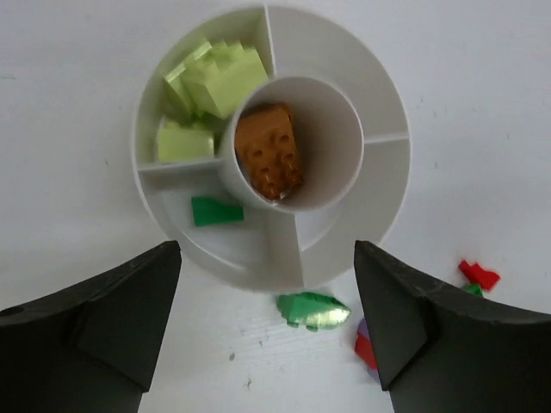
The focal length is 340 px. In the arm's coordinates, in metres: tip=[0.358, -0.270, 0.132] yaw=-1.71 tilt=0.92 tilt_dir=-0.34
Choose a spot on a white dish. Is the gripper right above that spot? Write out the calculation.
White dish: pixel (291, 249)
Spot straight below the gripper: (234, 234)
Offset right in the image ≈ 0.022 m
Offset up in the image ≈ -0.005 m
Image right, in the arm's axes = (cos(yaw), sin(yaw)) = (cos(-1.71), sin(-1.71)) = (-0.139, -0.990)
Image up, in the arm's axes = (-sin(yaw), cos(yaw)) = (0.990, -0.139)
Move = offset right × image right + offset up × image up = 0.022 × (-0.139, -0.990) + (-0.005) × (0.990, -0.139) = (-0.008, -0.021) m
Target = tip + move = (0.358, -0.270) + (-0.008, -0.021) = (0.350, -0.291) m
Distance to move = √((-0.008)² + (-0.021)²) = 0.022 m
Lined up (within 0.02 m)? 0.022 ≥ 0.02, so no
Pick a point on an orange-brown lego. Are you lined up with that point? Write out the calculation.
Orange-brown lego: pixel (264, 138)
Spot straight below the gripper: (234, 234)
Offset right in the image ≈ 0.006 m
Offset up in the image ≈ 0.054 m
Image right, in the arm's axes = (cos(yaw), sin(yaw)) = (cos(-1.71), sin(-1.71)) = (-0.139, -0.990)
Image up, in the arm's axes = (-sin(yaw), cos(yaw)) = (0.990, -0.139)
Move = offset right × image right + offset up × image up = 0.006 × (-0.139, -0.990) + 0.054 × (0.990, -0.139) = (0.053, -0.013) m
Target = tip + move = (0.358, -0.270) + (0.053, -0.013) = (0.411, -0.283) m
Distance to move = √(0.053² + (-0.013)²) = 0.055 m
Lined up (within 0.02 m)? 0.055 ≥ 0.02, so no
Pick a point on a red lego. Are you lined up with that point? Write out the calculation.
Red lego: pixel (479, 275)
Spot straight below the gripper: (234, 234)
Offset right in the image ≈ 0.223 m
Offset up in the image ≈ -0.042 m
Image right, in the arm's axes = (cos(yaw), sin(yaw)) = (cos(-1.71), sin(-1.71)) = (-0.139, -0.990)
Image up, in the arm's axes = (-sin(yaw), cos(yaw)) = (0.990, -0.139)
Move = offset right × image right + offset up × image up = 0.223 × (-0.139, -0.990) + (-0.042) × (0.990, -0.139) = (-0.073, -0.215) m
Target = tip + move = (0.358, -0.270) + (-0.073, -0.215) = (0.285, -0.485) m
Distance to move = √((-0.073)² + (-0.215)²) = 0.227 m
Lined up (within 0.02 m)? 0.227 ≥ 0.02, so no
